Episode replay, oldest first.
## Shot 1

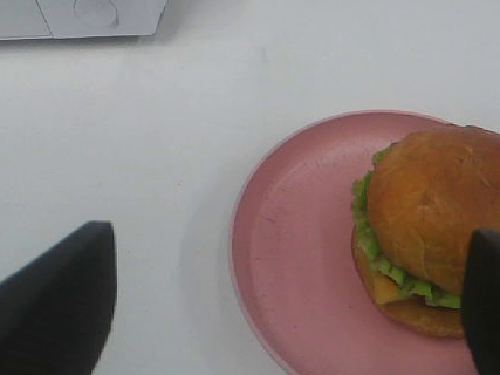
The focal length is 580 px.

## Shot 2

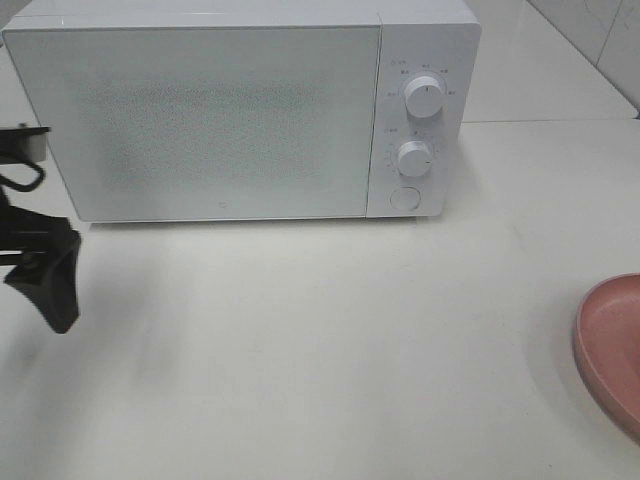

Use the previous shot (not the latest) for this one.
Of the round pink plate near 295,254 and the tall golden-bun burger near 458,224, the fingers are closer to the tall golden-bun burger.
